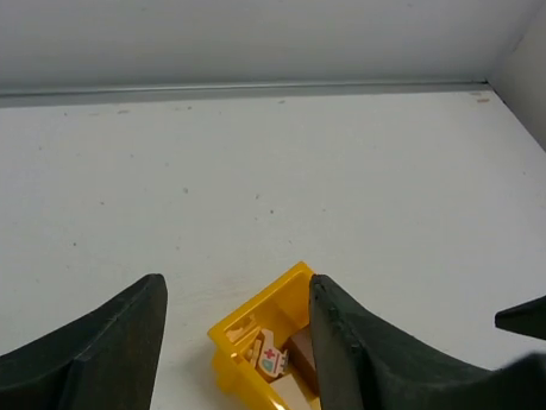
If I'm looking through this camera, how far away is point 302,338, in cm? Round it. 44 centimeters
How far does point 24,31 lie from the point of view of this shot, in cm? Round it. 54 centimeters
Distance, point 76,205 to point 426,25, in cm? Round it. 59 centimeters
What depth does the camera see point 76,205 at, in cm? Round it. 49 centimeters
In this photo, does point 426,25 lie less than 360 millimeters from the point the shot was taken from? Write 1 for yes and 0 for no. 0
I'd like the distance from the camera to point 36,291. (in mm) 421 millimeters
